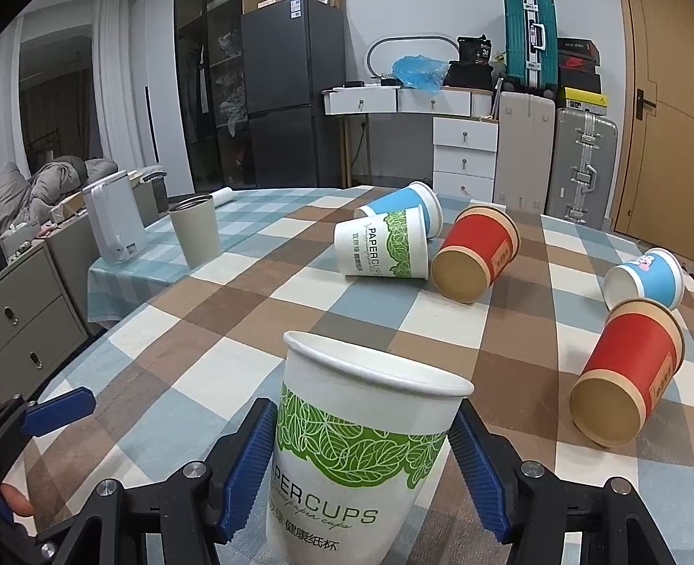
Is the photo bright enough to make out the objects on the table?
Yes, the room is evenly lit and the objects on the table are easy to see.

What is the distance between the camera and the checked tablecloth seen at (x=253, y=320) (millimetres)? Number only.
301

how far away is the checked tablecloth seen at (x=253, y=320) from the red cup seen at (x=627, y=373)
Answer in millimetres. Number only.
308

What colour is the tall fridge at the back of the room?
Dark grey

Estimate depth: pixel (x=559, y=374). Answer in millimetres. Number only.
211

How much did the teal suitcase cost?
Can't tell from the photo

For this image, determine the depth of the red cup seen at (x=627, y=373). Answer in millimetres. Number only.
134

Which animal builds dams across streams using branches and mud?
The beaver

